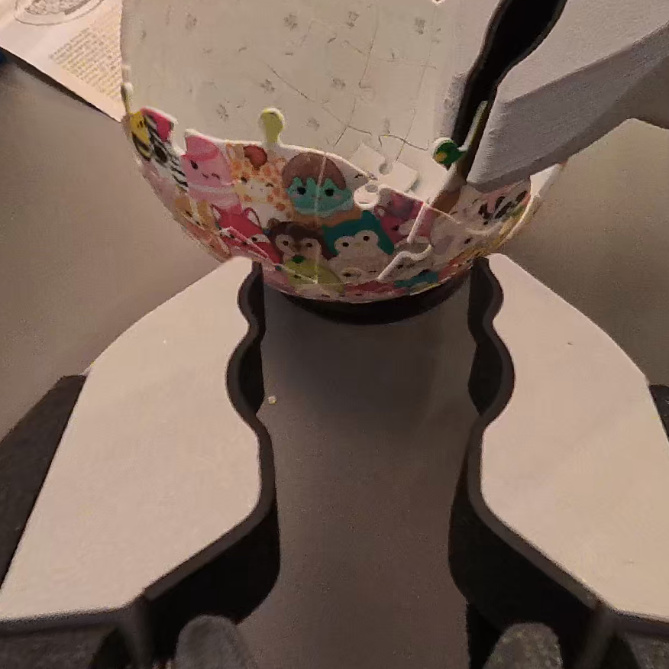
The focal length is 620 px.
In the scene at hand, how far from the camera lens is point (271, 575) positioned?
0.081 metres

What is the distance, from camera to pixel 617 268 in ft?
0.734

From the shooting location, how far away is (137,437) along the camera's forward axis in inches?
3.31

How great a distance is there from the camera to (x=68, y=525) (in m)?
0.073

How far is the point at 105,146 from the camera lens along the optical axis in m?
0.277

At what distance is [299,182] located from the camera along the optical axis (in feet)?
0.434

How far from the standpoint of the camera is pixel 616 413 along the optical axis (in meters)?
0.085
